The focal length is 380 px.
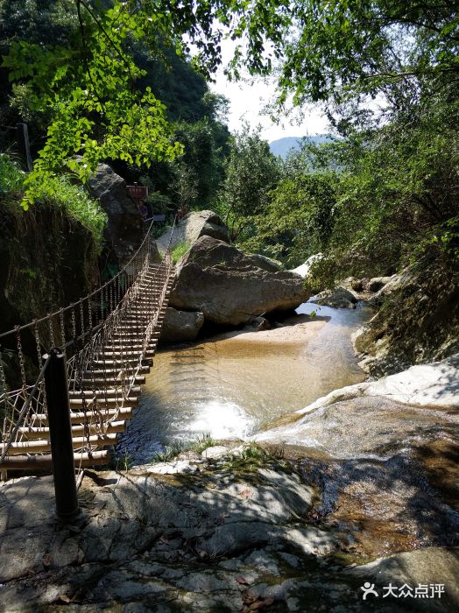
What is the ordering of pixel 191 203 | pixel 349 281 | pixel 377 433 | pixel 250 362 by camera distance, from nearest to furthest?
pixel 377 433 → pixel 250 362 → pixel 349 281 → pixel 191 203

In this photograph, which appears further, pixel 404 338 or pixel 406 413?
pixel 404 338

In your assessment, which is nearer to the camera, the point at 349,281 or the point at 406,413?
the point at 406,413

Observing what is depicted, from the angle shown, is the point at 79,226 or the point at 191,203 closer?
the point at 79,226

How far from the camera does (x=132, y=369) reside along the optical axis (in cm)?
354

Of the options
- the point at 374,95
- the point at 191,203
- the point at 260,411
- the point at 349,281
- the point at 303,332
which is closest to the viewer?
the point at 374,95

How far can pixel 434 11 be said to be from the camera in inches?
144

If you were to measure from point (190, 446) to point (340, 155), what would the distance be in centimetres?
443

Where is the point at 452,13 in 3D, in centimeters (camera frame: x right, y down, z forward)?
(235, -309, 396)

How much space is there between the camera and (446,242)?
3863mm

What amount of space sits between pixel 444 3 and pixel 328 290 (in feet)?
12.3

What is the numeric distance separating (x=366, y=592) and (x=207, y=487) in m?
1.07

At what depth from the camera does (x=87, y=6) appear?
190 centimetres

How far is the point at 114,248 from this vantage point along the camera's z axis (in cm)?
870

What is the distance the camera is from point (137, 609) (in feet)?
4.10

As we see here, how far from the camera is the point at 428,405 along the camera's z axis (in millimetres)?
3779

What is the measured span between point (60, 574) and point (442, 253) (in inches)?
207

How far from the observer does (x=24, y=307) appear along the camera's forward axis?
4.07 m

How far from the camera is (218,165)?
20812 mm

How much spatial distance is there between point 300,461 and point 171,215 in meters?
13.7

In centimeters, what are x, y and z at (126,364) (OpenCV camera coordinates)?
(-96, 54, 351)

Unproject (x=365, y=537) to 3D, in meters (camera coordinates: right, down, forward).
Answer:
(0.72, 1.22, 1.98)

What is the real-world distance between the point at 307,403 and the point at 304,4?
4691mm
